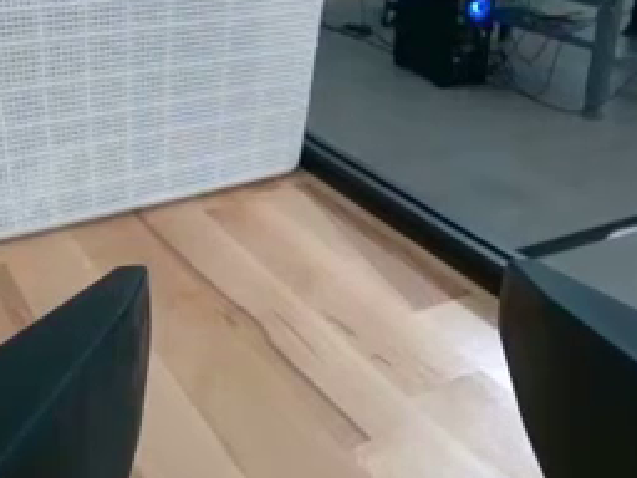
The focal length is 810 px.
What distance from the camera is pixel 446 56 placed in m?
3.56

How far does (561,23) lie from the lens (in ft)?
11.36

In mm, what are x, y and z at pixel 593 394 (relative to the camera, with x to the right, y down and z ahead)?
(28, 16, 86)

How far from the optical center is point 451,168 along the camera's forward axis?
285.7cm

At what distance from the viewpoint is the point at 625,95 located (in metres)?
3.63

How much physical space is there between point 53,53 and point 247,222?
0.16 metres

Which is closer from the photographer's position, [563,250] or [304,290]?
[304,290]

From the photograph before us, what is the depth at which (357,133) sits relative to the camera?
3.12 meters

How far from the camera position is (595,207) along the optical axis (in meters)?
2.62

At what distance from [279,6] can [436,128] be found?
272.3 cm

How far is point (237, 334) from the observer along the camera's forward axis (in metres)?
0.42

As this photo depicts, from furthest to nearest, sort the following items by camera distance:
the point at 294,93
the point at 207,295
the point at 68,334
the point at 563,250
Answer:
the point at 563,250
the point at 294,93
the point at 207,295
the point at 68,334

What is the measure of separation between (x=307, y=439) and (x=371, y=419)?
3.2cm

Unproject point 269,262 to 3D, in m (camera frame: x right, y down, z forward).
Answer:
(-0.030, 0.013, 0.484)

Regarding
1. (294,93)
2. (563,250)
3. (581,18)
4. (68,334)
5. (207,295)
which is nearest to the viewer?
(68,334)

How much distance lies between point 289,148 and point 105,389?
505mm

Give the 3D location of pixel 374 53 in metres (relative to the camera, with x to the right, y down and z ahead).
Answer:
(0.282, -0.953, 4.111)

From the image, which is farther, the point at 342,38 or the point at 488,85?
the point at 342,38

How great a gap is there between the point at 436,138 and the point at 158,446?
9.322ft

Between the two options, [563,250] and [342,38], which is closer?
[563,250]

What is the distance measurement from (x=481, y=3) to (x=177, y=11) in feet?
10.62

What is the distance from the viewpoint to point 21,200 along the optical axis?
480mm

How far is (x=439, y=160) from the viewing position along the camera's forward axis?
9.509 ft
